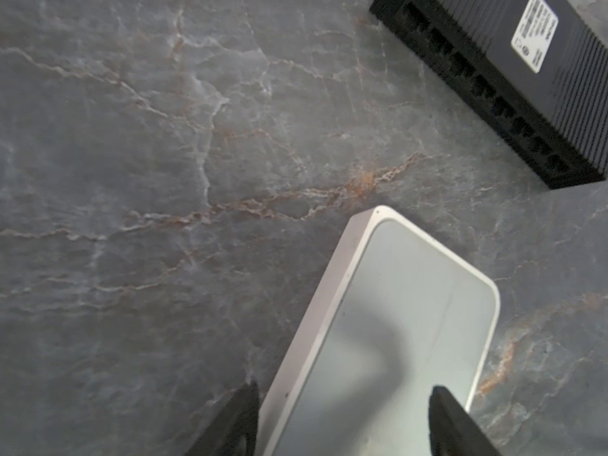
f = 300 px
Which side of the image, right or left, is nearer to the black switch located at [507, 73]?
right
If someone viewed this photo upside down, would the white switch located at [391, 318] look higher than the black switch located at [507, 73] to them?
yes
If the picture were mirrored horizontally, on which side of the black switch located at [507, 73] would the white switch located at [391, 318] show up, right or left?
right
